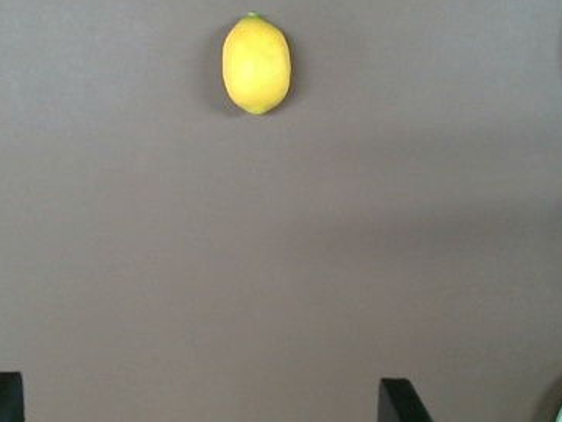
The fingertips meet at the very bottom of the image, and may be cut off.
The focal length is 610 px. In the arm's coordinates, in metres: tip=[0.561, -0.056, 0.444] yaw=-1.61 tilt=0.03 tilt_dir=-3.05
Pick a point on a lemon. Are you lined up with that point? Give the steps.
Lemon: pixel (254, 55)
Going straight down, the gripper lands at: (228, 190)
Error right in the image ≈ 0.027 m
Error up in the image ≈ 0.128 m
Image right, in the arm's axes = (cos(yaw), sin(yaw)) = (cos(-1.61), sin(-1.61)) = (-0.039, -0.999)
Image up, in the arm's axes = (-sin(yaw), cos(yaw)) = (0.999, -0.039)
Move = error right × image right + error up × image up = 0.027 × (-0.039, -0.999) + 0.128 × (0.999, -0.039) = (0.127, -0.032) m
Target = tip + move = (0.561, -0.056) + (0.127, -0.032) = (0.688, -0.088) m
Length of the move = √(0.127² + (-0.032)²) = 0.131 m
Lined up (within 0.02 m)? 0.131 ≥ 0.02, so no
